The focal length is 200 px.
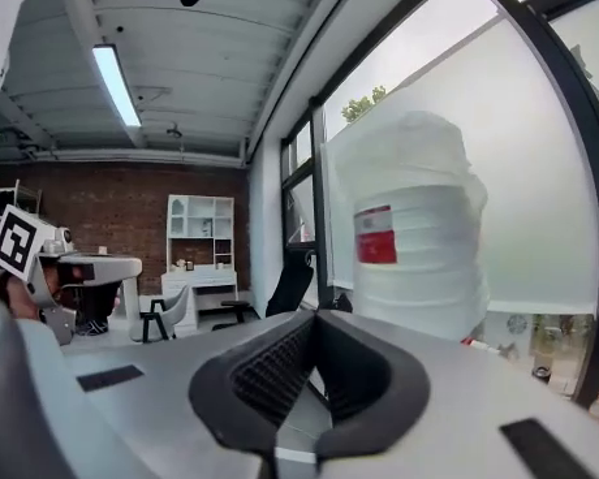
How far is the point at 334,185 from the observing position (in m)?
1.581

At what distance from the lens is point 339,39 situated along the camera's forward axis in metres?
0.985

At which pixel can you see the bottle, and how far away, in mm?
(413, 237), 267 mm

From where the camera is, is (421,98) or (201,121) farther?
(201,121)

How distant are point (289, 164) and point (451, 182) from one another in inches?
97.41

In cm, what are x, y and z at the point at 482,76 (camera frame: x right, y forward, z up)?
(76.2, 43.8, 66.4)

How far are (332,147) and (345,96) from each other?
45.4 cm

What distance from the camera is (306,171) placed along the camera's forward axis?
76.68 inches

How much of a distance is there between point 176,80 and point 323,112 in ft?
5.470

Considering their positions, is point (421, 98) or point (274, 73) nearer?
point (421, 98)

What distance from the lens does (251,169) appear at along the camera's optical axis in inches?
126.37

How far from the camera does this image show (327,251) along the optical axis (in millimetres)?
1647

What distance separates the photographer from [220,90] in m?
1.817

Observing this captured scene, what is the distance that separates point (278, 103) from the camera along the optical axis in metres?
1.883

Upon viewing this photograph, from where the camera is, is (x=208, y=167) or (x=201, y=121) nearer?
(x=201, y=121)

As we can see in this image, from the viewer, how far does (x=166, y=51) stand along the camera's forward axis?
1157 mm

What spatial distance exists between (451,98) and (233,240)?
3288 millimetres

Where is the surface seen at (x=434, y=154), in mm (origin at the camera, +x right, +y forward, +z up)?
(201, 234, 123)
